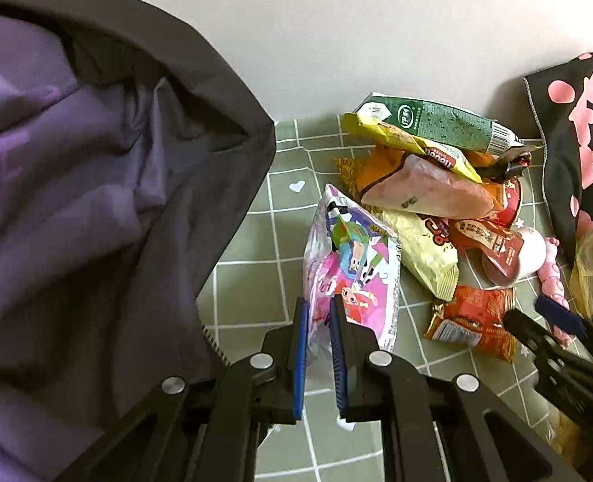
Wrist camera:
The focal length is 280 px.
**Question:** How far away from the viewer does the surface at (314, 285) sit?
1. 5.6 inches
2. 9.3 inches
**Answer:** 1

**Question:** Between the surface at (375, 167) and the white wall at (365, 14), what's the distance?
1. 12.6 inches
2. 6.4 inches
**Answer:** 2

**Question:** How far from the surface at (385, 114) is the surface at (516, 315)?
1. 13.1 inches
2. 23.3 inches
3. 7.4 inches
4. 41.3 inches
**Answer:** 3

**Question:** What is the depth value of the white wall at (365, 14)?
1. 5.6 inches
2. 8.0 inches
**Answer:** 2

**Question:** Please identify which of the surface at (268, 2) and the surface at (263, 64) is nearest the camera.
1. the surface at (268, 2)
2. the surface at (263, 64)
**Answer:** 1

**Question:** What's the camera depth reading for the surface at (385, 114)?
1. 17.7 inches
2. 8.1 inches
3. 39.0 inches
**Answer:** 2

**Question:** Ranking the surface at (516, 315) and the surface at (279, 12) by distance from the camera, which comes out farther?
1. the surface at (516, 315)
2. the surface at (279, 12)
**Answer:** 2

**Question:** Measure the straight-line distance from the surface at (268, 2) to the surface at (263, 64).
1. 2.7 inches
2. 1.7 inches
3. 6.7 inches
4. 4.2 inches
**Answer:** 1

